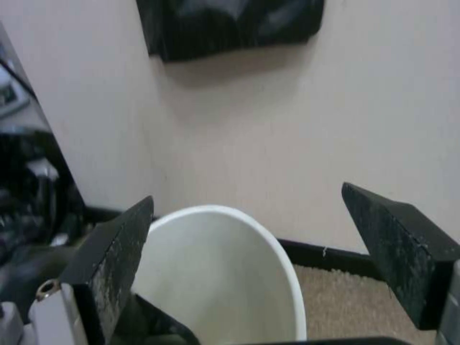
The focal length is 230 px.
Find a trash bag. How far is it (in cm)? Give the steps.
Location: (182, 29)
Endpoints: (143, 30), (317, 30)
Span in the image = 317 − 143 = 174 px
True span ≈ 30.3 cm
Depth = focal length × true span ÷ span in the image = 230 × 30.3 ÷ 174 = 40.1 cm
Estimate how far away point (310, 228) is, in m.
0.599
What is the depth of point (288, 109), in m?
0.461
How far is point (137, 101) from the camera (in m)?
0.555
